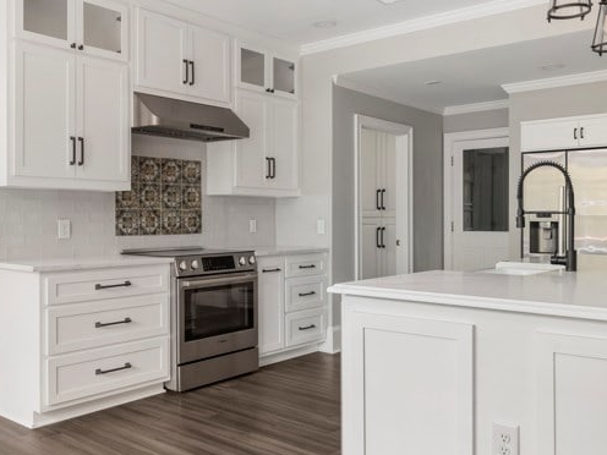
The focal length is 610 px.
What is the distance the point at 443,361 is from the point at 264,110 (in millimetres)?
3511

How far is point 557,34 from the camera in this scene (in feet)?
13.3

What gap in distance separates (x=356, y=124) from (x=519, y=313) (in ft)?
13.0

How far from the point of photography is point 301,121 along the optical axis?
547cm

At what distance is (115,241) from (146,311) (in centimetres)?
71

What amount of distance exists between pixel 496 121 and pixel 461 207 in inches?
39.7

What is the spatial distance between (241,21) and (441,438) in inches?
146

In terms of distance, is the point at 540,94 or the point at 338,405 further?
the point at 540,94

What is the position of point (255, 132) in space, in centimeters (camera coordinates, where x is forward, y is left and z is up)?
(501, 39, 77)

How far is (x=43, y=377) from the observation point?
3367 mm

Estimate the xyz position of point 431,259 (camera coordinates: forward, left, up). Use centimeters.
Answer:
(684, -143, -36)

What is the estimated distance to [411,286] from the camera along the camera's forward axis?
2099 mm

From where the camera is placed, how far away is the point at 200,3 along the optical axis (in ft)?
14.3

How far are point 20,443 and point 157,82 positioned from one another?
93.7 inches

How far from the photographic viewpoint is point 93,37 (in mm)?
3870

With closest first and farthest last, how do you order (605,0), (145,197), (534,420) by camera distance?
(534,420)
(605,0)
(145,197)

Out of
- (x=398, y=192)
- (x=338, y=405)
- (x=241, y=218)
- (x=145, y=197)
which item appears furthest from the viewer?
(x=398, y=192)

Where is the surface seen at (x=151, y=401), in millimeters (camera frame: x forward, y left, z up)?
(3883, 957, -1096)

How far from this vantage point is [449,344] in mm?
1954

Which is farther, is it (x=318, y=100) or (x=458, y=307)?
(x=318, y=100)

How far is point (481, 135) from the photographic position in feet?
22.0

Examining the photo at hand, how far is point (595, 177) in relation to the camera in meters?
5.14

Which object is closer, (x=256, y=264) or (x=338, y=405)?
(x=338, y=405)
